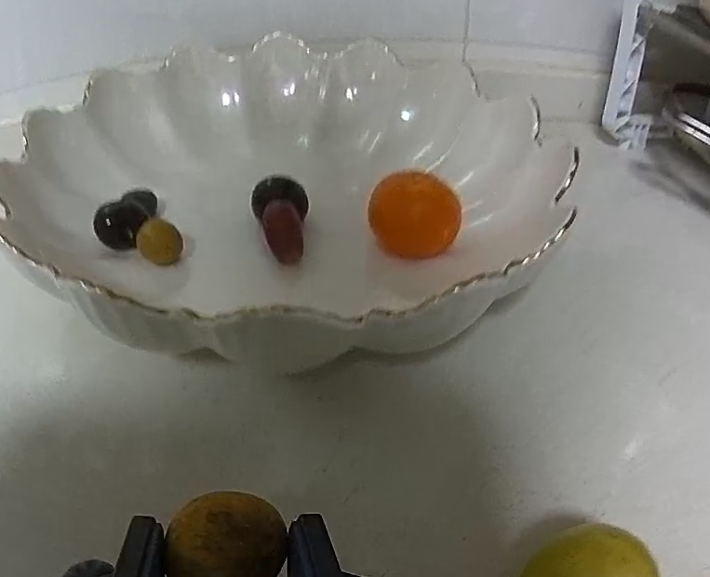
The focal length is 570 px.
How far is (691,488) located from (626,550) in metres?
0.095

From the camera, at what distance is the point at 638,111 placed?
1.384 feet

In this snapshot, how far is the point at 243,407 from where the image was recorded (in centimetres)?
22.1

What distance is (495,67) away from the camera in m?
0.434

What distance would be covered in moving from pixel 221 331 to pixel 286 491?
0.211 ft

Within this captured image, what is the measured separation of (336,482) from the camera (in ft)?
0.651

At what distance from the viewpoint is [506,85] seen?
442 mm

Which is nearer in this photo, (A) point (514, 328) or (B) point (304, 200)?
(A) point (514, 328)

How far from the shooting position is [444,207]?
0.272m

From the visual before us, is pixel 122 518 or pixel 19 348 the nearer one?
pixel 122 518

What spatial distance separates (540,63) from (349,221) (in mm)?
265

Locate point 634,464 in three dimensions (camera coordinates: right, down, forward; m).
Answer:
(0.120, 0.067, 0.213)

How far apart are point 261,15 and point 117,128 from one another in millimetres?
134

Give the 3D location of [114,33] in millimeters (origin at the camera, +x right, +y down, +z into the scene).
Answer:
(-154, -184, 347)

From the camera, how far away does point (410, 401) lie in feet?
0.752

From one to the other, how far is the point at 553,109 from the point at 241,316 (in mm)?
403

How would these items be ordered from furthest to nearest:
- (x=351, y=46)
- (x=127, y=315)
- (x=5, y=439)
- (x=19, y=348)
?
(x=351, y=46)
(x=19, y=348)
(x=5, y=439)
(x=127, y=315)

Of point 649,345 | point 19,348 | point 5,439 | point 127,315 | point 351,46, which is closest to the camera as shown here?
point 127,315

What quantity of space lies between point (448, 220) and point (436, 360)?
6.8 cm

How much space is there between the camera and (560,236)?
0.671 feet

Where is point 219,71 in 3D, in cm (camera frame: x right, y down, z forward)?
(-8.4, -14.9, 36.2)

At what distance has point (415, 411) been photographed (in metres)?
0.226

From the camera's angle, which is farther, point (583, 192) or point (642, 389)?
point (583, 192)
